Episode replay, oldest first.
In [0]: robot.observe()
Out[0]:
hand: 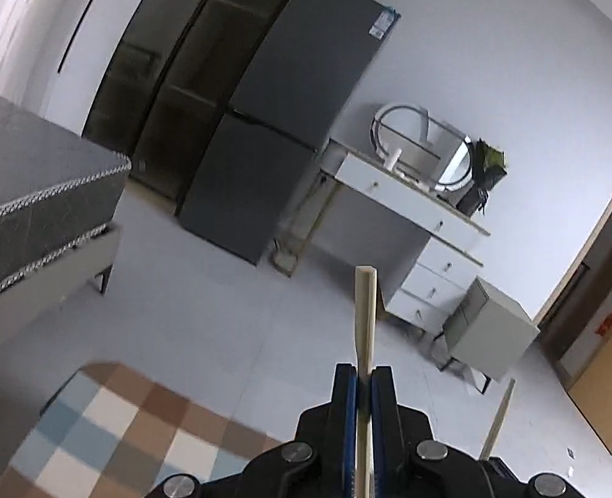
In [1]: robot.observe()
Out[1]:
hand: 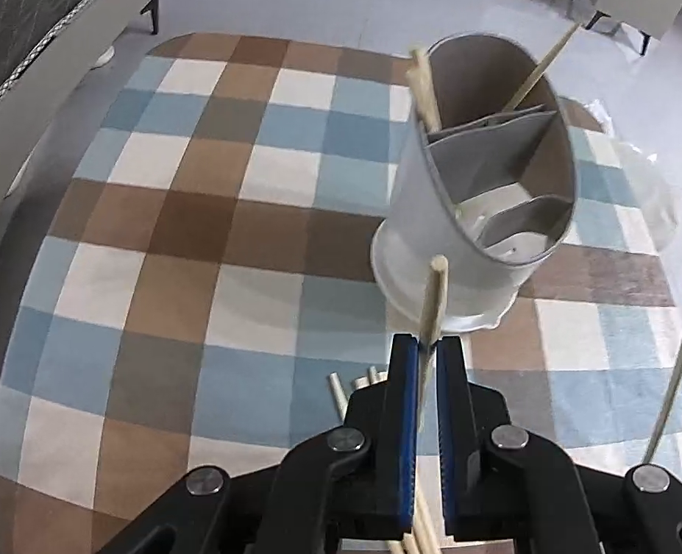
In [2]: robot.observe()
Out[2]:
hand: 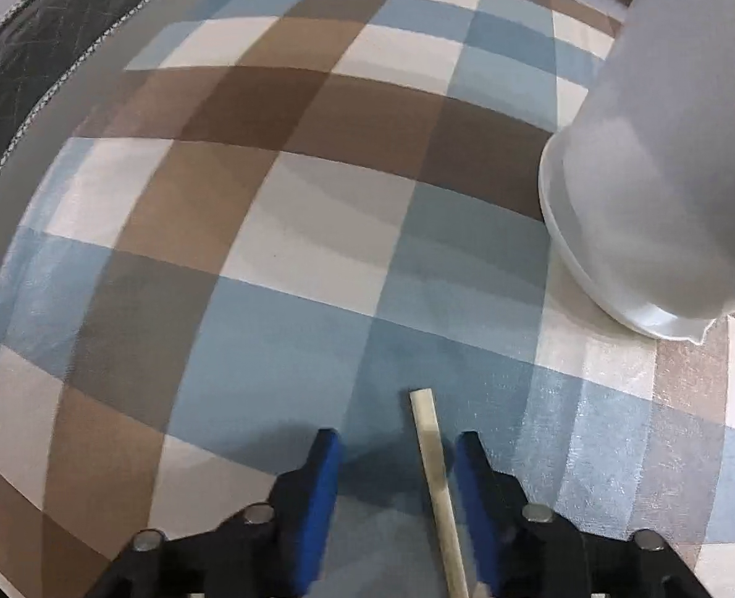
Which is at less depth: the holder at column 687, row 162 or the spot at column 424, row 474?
the holder at column 687, row 162
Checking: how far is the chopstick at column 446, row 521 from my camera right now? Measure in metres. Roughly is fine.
roughly 0.1m
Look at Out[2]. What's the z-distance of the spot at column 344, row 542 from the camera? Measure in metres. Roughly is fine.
roughly 0.1m
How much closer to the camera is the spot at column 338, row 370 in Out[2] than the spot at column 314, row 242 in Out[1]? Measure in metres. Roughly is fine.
0.2m
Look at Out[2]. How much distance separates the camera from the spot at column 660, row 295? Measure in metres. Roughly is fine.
roughly 0.1m
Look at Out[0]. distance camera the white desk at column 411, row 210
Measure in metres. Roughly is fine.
roughly 1.8m
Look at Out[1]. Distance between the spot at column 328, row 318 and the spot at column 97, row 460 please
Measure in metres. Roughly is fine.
roughly 0.2m
